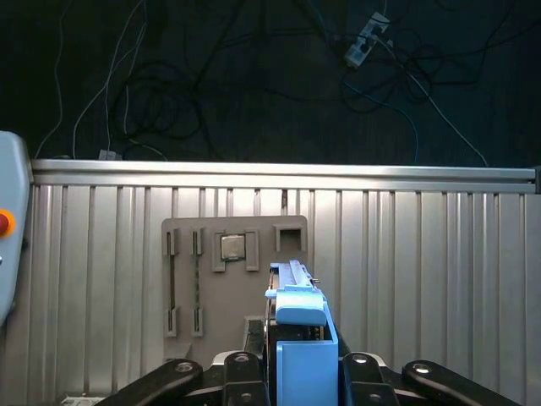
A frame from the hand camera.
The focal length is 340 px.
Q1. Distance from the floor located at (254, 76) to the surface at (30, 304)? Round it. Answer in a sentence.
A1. It comes to 111cm.

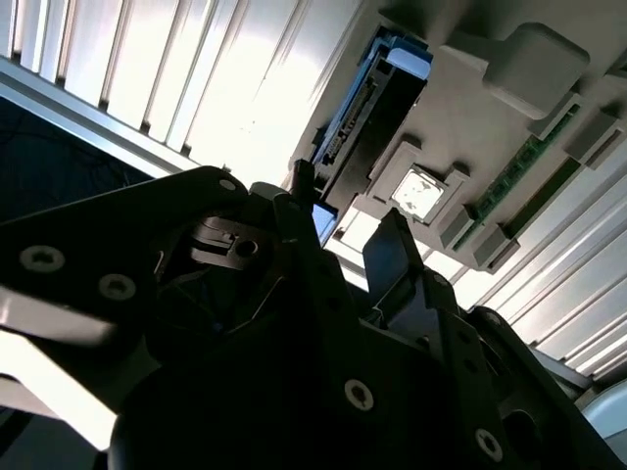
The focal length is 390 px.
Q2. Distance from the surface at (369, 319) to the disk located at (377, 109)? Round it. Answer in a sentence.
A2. It comes to 9cm.

